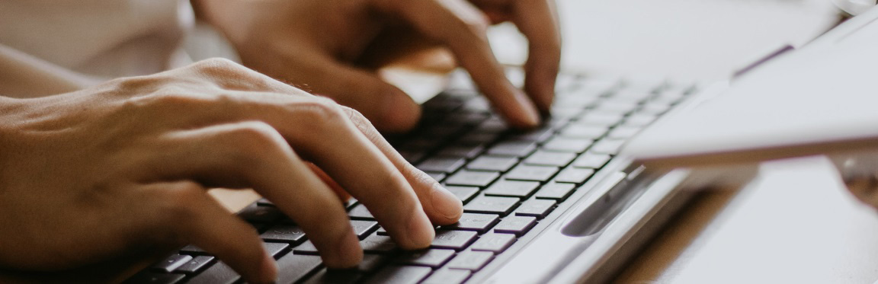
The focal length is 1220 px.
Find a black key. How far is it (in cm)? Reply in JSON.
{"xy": [549, 158], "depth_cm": 38.8}
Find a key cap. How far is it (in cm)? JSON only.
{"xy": [427, 258], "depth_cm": 30.5}
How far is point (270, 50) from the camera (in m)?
0.48
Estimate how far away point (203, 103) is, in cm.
31.4
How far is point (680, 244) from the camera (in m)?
0.34
